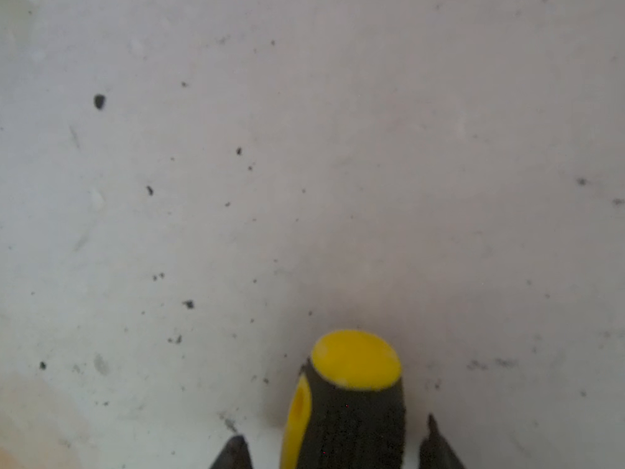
Prompt: Report the depth value at the spot at pixel (134, 299). Tell me briefly.
Response: Somewhere near 115 mm.

Prompt: How do the spot at pixel (47, 310) and the spot at pixel (624, 191) compare, which is closer to the camera? Answer in a sentence.
Response: The spot at pixel (624, 191) is closer to the camera.

Prompt: Compute the depth of the spot at pixel (574, 171) in camera coordinates. Tell me briefly.
Response: 83 mm from the camera.

Prompt: distance camera the spot at pixel (395, 79)
Tell me briefly.
Response: Roughly 89 mm.

Prompt: Tell me how far into the scene the spot at pixel (317, 302) sits, measured from the camera. Tell me briefly.
Response: 102 mm or so.

Prompt: Could you estimate how far the spot at pixel (206, 9) is from the camera? Tell me briefly.
Response: Roughly 98 mm.

